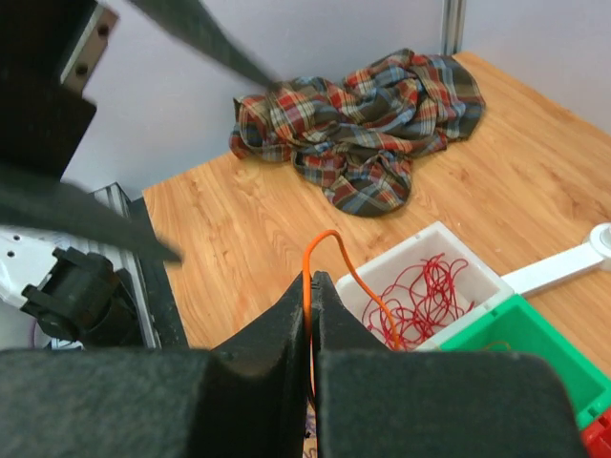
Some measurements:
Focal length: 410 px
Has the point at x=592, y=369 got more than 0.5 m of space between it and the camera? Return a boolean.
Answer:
false
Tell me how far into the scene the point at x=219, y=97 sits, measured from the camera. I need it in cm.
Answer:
73.4 cm.
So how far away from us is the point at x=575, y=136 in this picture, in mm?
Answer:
That's 628 mm.
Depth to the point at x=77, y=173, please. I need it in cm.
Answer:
72.5 cm, roughly.
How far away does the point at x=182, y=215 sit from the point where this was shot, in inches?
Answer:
Roughly 26.8 in.
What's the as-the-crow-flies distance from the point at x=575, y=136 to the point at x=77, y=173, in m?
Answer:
Just about 0.830 m.
